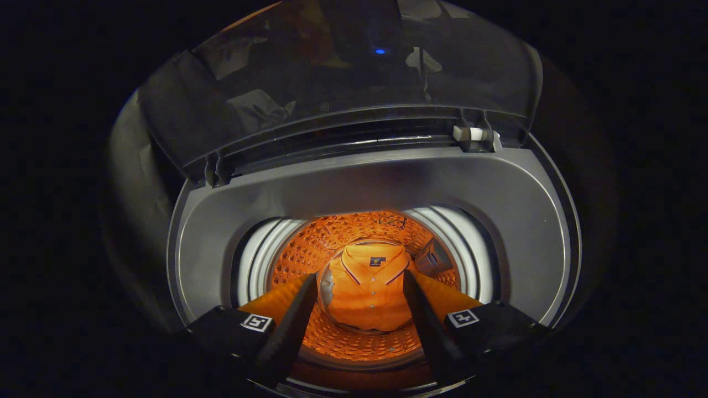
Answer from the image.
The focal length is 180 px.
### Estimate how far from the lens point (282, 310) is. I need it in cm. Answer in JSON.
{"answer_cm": 9}

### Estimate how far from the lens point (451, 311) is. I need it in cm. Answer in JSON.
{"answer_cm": 8}

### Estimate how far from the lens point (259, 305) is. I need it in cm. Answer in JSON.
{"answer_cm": 8}

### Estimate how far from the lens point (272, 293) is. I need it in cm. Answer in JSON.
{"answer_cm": 11}

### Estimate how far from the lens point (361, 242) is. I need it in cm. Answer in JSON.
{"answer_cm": 29}

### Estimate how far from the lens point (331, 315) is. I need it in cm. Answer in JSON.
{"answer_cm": 24}

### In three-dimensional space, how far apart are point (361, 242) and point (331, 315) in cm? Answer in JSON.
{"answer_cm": 15}

